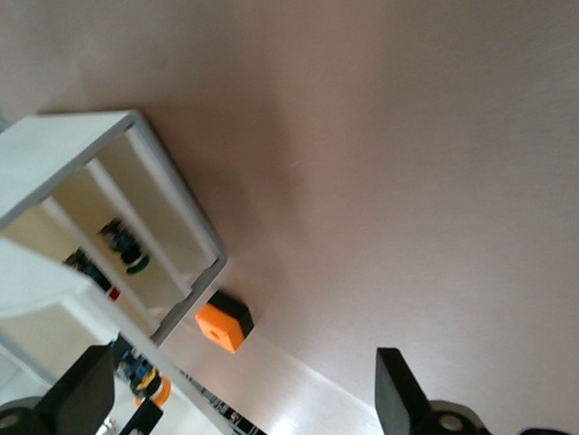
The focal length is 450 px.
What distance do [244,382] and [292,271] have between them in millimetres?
692

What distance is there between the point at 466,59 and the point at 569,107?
0.222ft

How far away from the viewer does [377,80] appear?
33.4 cm

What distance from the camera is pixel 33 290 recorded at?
340 mm

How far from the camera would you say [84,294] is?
319 mm

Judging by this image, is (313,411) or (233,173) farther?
(313,411)

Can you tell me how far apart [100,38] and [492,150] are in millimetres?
435

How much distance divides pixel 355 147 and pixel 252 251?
0.297 m

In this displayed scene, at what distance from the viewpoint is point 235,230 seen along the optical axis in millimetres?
628

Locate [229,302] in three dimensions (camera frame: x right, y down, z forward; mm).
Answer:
(-110, 155, 818)

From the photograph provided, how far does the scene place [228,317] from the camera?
800 mm

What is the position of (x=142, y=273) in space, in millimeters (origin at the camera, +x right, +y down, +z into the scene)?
(-220, 84, 660)

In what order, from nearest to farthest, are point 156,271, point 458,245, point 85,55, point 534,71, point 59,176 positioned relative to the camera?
1. point 534,71
2. point 458,245
3. point 59,176
4. point 85,55
5. point 156,271

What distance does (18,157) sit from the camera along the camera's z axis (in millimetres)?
563

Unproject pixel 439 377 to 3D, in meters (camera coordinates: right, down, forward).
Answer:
(0.193, 0.205, 0.583)

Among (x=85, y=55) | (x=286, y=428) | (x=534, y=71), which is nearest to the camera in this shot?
(x=534, y=71)

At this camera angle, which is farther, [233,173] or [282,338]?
[282,338]

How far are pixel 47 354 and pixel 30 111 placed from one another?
470mm

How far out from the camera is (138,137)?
1.811 feet

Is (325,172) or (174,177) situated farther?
(174,177)

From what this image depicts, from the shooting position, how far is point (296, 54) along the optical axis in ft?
1.180

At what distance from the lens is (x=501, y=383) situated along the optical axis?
1.691ft

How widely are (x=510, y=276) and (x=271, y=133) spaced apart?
0.837 ft
